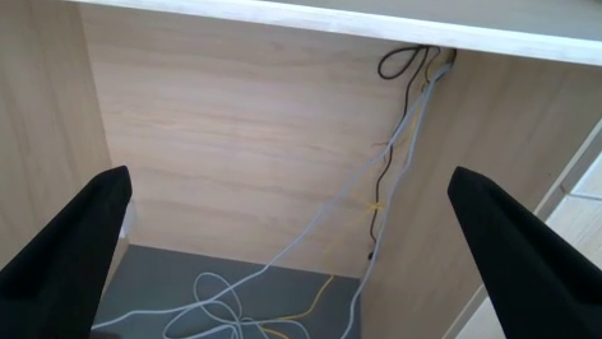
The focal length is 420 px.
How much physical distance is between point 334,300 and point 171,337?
1.578ft

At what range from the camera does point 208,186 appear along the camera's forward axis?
43.94 inches

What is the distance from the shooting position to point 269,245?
49.38 inches

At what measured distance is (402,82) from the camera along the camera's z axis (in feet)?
3.002

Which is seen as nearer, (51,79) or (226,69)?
(51,79)

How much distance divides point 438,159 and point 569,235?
352 millimetres

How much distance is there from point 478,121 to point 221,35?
1.696ft

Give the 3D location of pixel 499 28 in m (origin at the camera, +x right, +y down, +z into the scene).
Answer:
(0.150, -0.106, 0.338)

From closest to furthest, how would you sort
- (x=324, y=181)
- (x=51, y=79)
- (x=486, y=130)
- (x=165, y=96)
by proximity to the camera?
(x=486, y=130) < (x=51, y=79) < (x=165, y=96) < (x=324, y=181)

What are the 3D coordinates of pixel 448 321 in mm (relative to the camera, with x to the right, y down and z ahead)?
(229, 239, 661)

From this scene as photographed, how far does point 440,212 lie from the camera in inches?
30.01

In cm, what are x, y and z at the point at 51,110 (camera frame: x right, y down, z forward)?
(-48.0, -11.5, 76.8)

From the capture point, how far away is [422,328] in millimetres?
751

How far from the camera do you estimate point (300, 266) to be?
1304mm

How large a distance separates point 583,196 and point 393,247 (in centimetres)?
57.3

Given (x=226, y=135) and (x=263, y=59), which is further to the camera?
(x=226, y=135)

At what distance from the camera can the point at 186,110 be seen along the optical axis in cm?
97.0

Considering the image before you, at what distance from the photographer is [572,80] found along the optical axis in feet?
1.570

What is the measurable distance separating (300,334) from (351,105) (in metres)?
0.643

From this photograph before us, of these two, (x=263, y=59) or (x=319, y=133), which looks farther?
(x=319, y=133)

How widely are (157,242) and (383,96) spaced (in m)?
0.811

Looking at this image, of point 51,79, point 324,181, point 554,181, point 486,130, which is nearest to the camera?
point 554,181

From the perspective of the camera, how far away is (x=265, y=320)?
1161 mm
